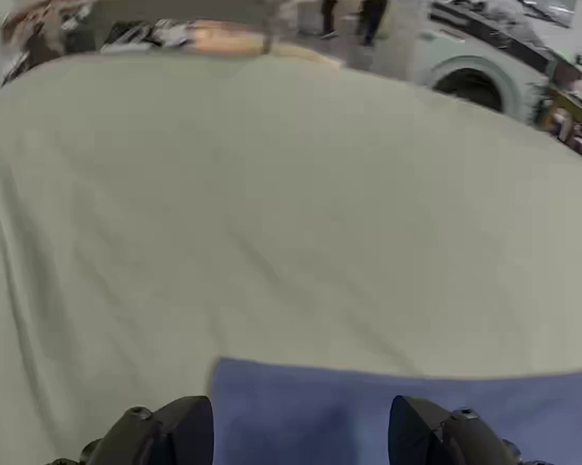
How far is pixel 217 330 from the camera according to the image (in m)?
0.130

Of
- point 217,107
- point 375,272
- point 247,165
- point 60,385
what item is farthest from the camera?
point 217,107

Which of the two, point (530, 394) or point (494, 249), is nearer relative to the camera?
point (530, 394)

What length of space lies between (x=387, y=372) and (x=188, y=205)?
151 mm

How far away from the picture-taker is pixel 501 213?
0.780ft

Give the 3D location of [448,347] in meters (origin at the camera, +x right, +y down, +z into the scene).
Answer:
(0.085, 0.060, 0.137)

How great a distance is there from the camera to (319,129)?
0.285 meters

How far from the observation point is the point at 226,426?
0.334 feet

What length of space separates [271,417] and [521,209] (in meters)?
0.305

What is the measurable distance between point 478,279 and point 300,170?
0.496 feet

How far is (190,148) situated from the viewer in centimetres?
23.3

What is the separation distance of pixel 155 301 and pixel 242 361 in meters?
0.053

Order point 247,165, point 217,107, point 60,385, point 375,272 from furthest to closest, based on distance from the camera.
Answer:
point 217,107, point 247,165, point 375,272, point 60,385

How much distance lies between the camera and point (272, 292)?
149 millimetres

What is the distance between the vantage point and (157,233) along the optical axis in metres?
0.166

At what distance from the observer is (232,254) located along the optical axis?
6.39 inches

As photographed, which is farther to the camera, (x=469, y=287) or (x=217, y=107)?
(x=217, y=107)

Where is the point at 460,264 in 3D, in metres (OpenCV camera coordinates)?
(0.115, 0.019, 0.181)

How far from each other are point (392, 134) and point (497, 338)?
235mm

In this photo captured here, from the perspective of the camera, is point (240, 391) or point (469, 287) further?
point (469, 287)

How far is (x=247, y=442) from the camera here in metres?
0.099

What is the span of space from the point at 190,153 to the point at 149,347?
160 mm

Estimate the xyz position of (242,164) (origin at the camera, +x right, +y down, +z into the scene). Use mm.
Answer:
(-37, -53, 224)
